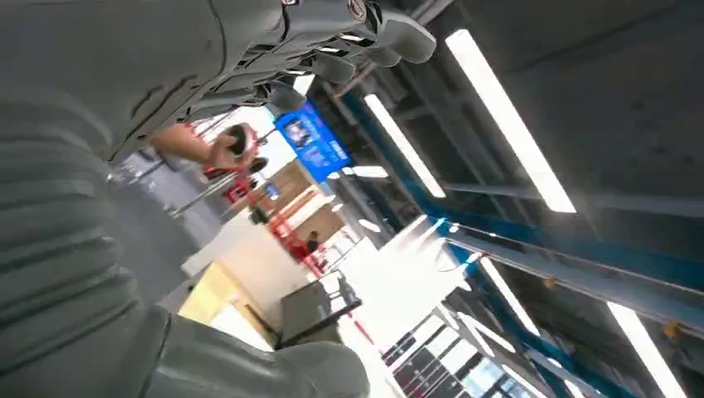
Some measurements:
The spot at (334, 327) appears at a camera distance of 119.0 cm.
